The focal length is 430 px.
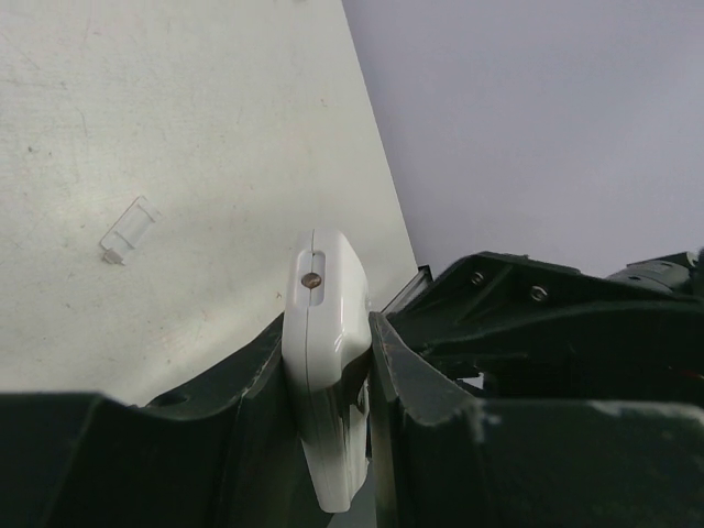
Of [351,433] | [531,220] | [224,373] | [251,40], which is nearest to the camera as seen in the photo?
[224,373]

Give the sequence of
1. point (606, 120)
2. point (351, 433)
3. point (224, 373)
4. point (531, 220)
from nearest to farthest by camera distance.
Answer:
point (224, 373), point (351, 433), point (606, 120), point (531, 220)

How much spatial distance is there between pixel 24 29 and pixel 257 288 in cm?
26.1

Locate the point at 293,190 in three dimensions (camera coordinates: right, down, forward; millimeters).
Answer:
(-67, -92, 513)

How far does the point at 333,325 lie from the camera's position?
0.330 ft

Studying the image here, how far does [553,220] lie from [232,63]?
55.9 centimetres

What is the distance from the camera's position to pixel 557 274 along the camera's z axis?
174 mm

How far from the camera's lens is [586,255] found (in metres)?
0.721

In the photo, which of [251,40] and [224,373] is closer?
[224,373]

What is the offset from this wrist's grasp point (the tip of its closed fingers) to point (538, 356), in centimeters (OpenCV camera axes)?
(7.4, 1.5, 0.8)

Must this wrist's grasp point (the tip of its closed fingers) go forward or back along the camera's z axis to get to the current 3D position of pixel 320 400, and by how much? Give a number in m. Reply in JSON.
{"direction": "back", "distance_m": 0.043}

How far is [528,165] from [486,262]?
0.598 m

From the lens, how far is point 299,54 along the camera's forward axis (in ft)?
1.919

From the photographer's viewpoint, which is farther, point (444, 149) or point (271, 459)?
point (444, 149)

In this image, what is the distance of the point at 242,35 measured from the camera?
0.481 meters

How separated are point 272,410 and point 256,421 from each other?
1.4cm

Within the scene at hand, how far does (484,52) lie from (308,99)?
324 mm

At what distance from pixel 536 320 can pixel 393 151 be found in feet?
2.274

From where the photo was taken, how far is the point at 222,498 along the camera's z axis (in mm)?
64

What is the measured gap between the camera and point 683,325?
139 millimetres

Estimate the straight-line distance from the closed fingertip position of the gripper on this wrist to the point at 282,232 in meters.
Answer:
0.344

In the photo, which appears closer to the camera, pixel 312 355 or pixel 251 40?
pixel 312 355

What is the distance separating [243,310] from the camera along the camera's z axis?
0.407 metres

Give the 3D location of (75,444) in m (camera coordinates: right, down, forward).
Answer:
(-0.021, 0.014, 0.033)

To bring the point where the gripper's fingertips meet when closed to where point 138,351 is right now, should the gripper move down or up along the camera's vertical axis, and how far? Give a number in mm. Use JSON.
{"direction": "down", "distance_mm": 42}

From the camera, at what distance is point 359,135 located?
70.9 centimetres

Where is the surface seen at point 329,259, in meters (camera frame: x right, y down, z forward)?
(-0.005, -0.003, 0.113)
